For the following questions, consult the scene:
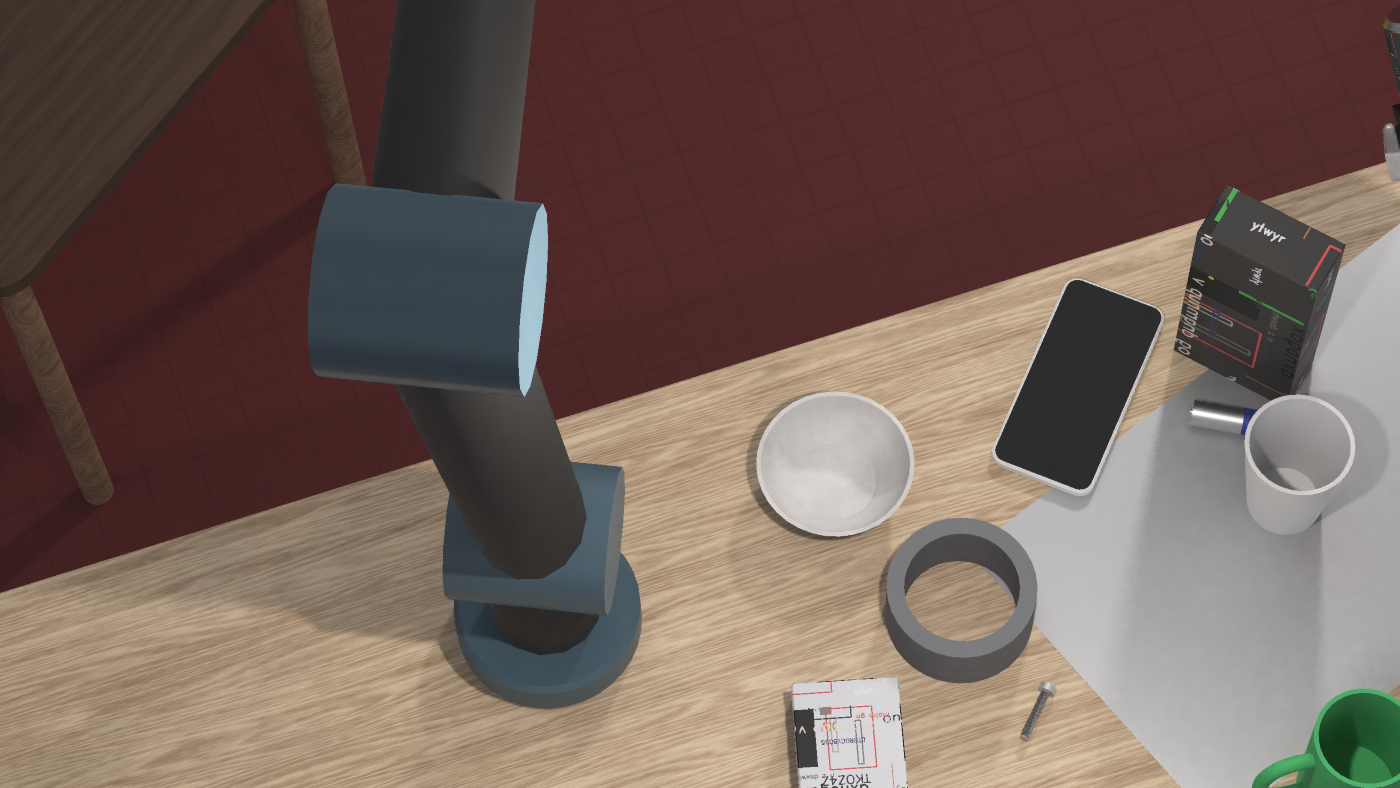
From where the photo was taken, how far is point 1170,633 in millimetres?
2569

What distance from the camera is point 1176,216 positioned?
360.5cm

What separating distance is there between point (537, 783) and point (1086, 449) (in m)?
0.44

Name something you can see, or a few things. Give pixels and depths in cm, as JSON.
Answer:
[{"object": "bowl", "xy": [835, 464], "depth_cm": 262.2}]

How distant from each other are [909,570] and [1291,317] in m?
0.30

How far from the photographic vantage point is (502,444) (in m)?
2.07

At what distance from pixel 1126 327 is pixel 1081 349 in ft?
0.12

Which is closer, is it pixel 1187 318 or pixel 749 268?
pixel 1187 318

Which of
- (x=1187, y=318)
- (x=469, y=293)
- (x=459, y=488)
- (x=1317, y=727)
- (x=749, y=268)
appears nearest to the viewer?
(x=469, y=293)

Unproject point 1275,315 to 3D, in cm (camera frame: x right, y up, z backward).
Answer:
(37.7, 5.1, -253.0)

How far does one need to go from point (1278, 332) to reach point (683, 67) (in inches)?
48.62

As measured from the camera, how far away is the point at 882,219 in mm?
3611

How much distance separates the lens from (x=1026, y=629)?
8.310 feet

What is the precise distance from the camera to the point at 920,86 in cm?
367.0

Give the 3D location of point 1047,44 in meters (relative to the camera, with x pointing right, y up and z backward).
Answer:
(0.332, 0.334, -3.685)

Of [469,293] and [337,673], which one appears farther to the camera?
[337,673]

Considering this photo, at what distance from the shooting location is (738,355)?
3.56 m

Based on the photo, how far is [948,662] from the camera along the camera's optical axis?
2.52 meters
